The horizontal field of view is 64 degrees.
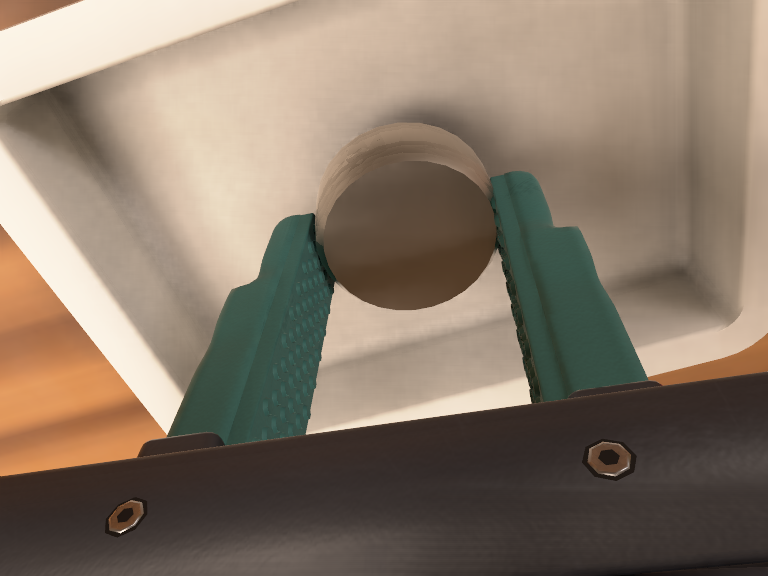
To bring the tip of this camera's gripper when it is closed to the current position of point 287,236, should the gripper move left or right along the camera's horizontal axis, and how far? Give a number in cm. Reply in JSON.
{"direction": "left", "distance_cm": 2.8}

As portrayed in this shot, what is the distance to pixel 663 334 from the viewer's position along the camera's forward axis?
172mm

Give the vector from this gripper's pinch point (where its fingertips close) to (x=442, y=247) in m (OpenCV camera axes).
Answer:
(0.008, 0.005, -0.010)

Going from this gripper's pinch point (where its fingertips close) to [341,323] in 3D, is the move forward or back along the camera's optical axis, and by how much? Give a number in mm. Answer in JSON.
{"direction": "forward", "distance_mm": 46}

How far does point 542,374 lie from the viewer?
87mm

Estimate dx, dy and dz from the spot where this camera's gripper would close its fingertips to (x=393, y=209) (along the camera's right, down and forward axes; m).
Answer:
(-0.004, -0.003, -0.017)

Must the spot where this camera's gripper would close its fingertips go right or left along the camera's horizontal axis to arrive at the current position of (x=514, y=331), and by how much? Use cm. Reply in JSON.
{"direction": "right", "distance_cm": 3.5}

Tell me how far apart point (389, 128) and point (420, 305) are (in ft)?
0.142

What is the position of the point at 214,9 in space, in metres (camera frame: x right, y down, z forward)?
(-0.032, -0.052, 0.113)

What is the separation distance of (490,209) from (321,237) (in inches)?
1.52

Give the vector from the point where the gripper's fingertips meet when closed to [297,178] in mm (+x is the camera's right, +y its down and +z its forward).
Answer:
(-30, -16, 16)

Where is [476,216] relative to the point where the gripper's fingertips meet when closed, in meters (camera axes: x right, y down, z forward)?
(0.015, -0.002, -0.014)

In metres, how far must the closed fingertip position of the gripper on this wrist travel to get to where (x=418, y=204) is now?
0.017

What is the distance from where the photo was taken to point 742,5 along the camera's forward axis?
0.403 feet

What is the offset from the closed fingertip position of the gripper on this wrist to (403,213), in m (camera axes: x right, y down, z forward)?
(-0.002, -0.002, -0.016)

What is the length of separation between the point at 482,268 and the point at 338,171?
41 millimetres

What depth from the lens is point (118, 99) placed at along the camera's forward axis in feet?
0.500

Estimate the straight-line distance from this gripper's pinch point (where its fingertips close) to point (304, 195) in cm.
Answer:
3.6

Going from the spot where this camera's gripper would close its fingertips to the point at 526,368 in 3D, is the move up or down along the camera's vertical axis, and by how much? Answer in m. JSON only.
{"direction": "down", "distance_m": 0.029}

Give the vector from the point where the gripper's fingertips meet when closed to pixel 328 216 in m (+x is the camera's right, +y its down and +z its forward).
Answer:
(-0.018, -0.001, -0.017)
